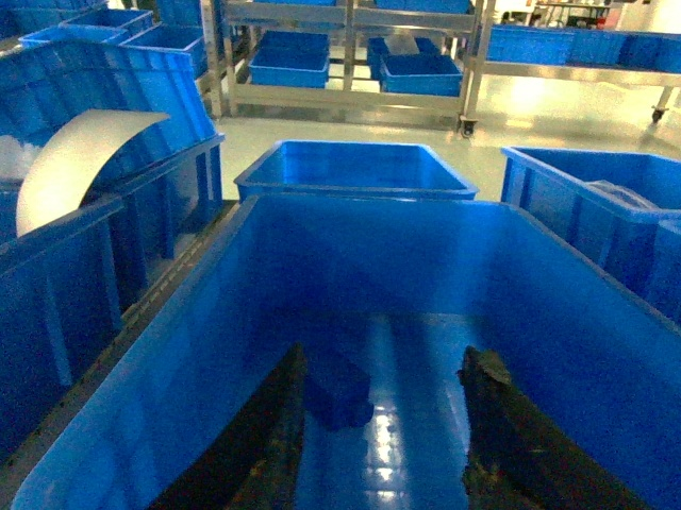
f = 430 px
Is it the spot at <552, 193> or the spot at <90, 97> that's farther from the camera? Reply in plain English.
The spot at <552, 193>, it's more distant.
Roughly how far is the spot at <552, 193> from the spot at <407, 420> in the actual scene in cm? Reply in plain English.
Straight line: 49.9 cm.
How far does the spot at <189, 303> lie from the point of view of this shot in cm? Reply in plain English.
Looks like 26.8 cm.
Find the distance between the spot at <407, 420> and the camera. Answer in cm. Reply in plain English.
Depth: 40.5 cm.
